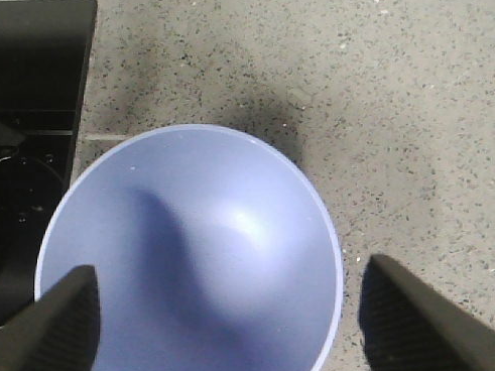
Q: Identify whether the light blue bowl @ x=205, y=233 is left or right of the gripper in the image.
A: Left
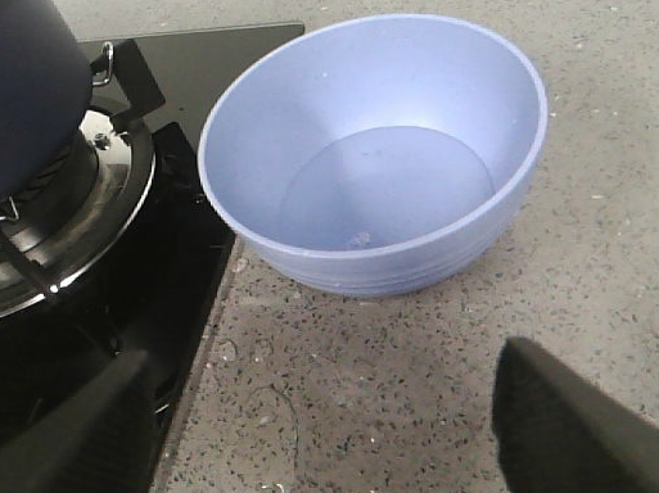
Q: Identify whether the pot @ x=1, y=72 is left or right of the gripper in the image.
A: Left
